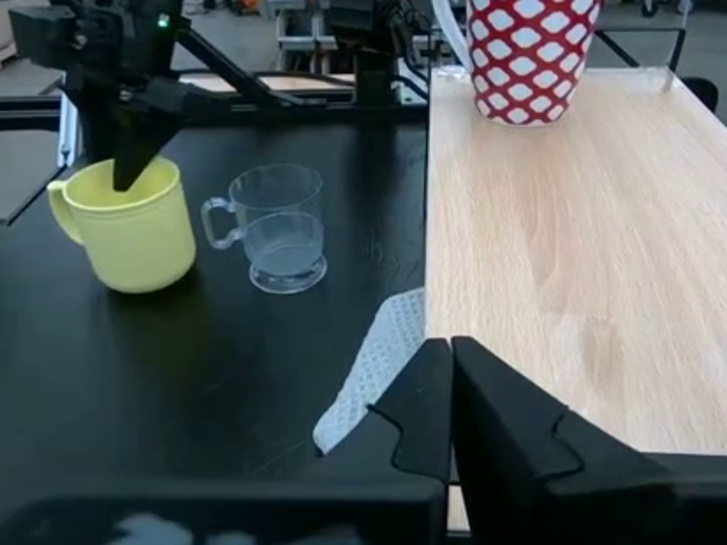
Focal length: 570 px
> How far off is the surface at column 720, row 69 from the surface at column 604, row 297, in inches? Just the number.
178.2
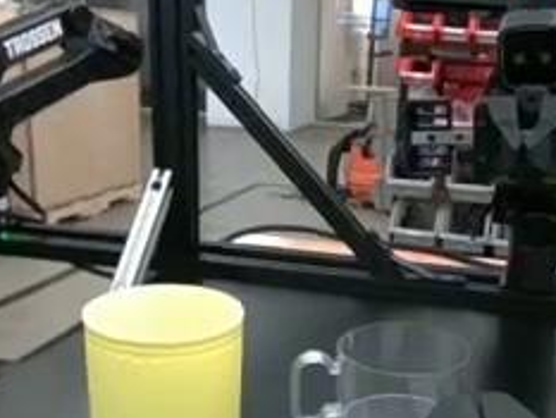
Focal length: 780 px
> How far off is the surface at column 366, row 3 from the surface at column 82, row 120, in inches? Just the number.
67.4
